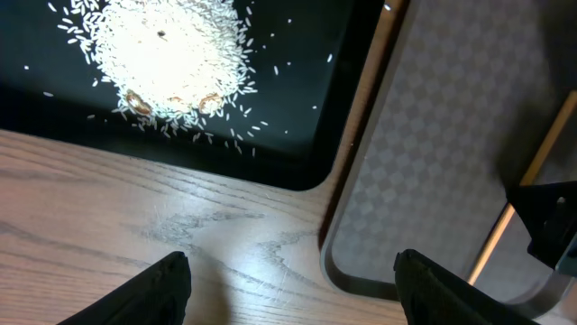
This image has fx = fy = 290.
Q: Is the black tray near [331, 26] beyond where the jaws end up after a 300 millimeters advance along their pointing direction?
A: No
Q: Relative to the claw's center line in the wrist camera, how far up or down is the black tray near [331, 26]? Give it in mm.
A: Looks like 67 millimeters up.
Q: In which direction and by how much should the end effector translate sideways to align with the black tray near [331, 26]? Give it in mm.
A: Looks like 32 millimeters right.
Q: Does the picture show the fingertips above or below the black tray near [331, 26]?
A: In the picture, the fingertips are below the black tray near [331, 26].
